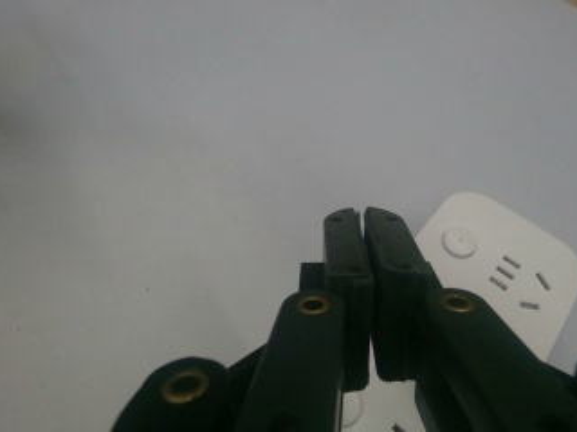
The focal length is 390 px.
- For this photo, is point [473, 63] or point [386, 159] closer to the camera?
= point [386, 159]
- For this photo, is point [69, 112] or point [237, 342] closer to the camera?
= point [237, 342]
- For this photo, is point [419, 305] or point [280, 254] closer to the camera?
= point [419, 305]
- Could you estimate how far point [282, 180] is from the camera? Use cm. Roughly is fine. Digits only.
= 23
- In three-dimensional space, how far apart are point [69, 112] and point [386, 159]? Use cm. Roughly is fine. Digits only.
= 20
- How far do you reckon point [282, 180] is from point [280, 254]? Use cm. Roughly is fine. Digits only.
= 5
